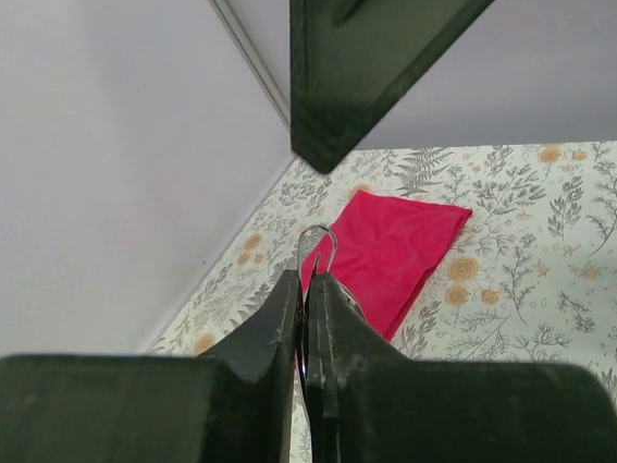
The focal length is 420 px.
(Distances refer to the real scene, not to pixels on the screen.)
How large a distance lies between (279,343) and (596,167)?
61.1 cm

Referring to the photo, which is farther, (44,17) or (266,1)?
(266,1)

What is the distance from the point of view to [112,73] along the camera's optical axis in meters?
0.671

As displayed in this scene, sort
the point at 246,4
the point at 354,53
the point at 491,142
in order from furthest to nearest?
the point at 246,4 > the point at 491,142 > the point at 354,53

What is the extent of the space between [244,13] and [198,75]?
0.150 m

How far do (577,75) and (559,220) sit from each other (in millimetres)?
217

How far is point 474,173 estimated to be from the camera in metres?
0.645

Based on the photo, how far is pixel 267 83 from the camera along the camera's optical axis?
0.888 meters

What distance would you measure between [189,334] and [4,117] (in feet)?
1.362

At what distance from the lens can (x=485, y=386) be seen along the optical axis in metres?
0.032

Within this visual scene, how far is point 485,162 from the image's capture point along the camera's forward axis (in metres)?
0.650

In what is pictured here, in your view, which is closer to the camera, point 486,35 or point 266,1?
point 486,35

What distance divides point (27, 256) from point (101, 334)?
0.176 m

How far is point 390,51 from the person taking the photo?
95mm

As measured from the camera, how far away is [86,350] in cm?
68.9

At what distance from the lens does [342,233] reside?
671mm

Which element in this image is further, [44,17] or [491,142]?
[491,142]

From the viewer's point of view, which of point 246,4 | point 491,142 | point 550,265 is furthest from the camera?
point 246,4

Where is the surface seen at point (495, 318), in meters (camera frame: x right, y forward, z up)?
(0.211, 0.473, -0.098)

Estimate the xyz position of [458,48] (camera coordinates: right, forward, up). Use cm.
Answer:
(22.7, 63.2, 27.7)

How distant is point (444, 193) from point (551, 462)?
2.144 feet

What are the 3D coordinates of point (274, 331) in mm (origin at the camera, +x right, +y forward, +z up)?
(-7, 90, -21)

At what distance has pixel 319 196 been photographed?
2.633ft
